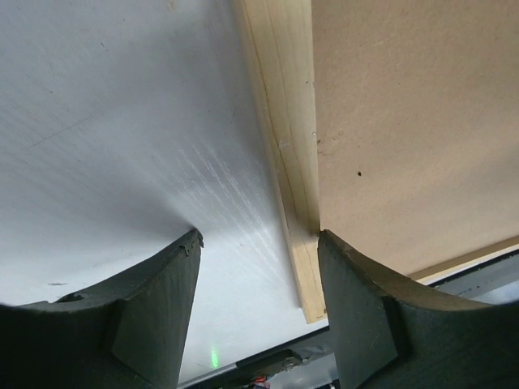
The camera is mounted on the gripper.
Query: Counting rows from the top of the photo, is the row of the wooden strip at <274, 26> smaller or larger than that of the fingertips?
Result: Smaller.
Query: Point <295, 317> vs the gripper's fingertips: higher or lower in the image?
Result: Lower.
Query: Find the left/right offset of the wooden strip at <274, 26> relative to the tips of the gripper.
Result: Right 0.5 centimetres.
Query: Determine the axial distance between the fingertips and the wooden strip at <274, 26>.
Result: 0.6 centimetres.
